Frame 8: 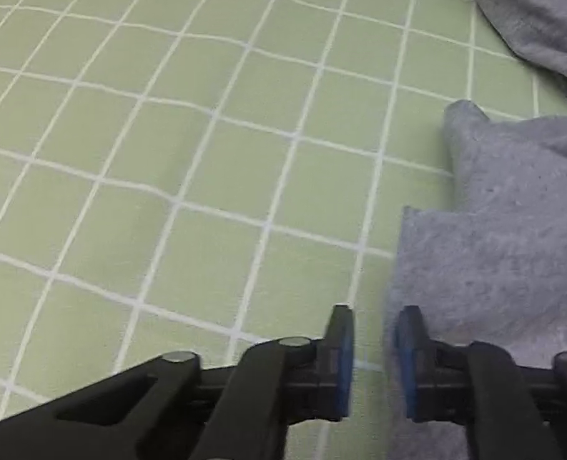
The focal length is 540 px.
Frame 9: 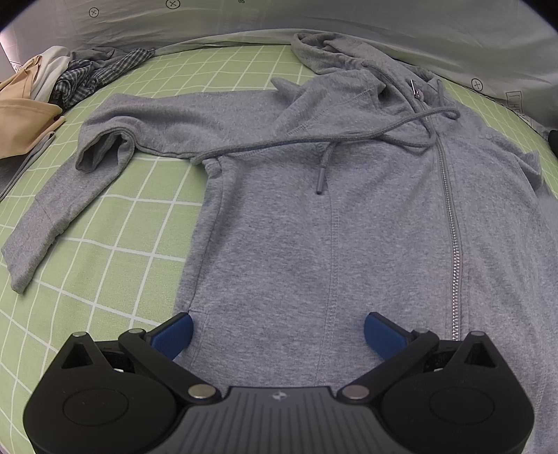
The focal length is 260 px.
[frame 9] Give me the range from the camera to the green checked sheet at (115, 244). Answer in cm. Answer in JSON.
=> {"estimate_cm": 17.5}
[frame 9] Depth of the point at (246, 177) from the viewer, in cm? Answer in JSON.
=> {"estimate_cm": 18.5}
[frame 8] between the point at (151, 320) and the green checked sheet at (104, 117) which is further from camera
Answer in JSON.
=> {"estimate": "green checked sheet at (104, 117)"}
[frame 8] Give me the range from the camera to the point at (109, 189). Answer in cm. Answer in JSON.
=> {"estimate_cm": 21.5}
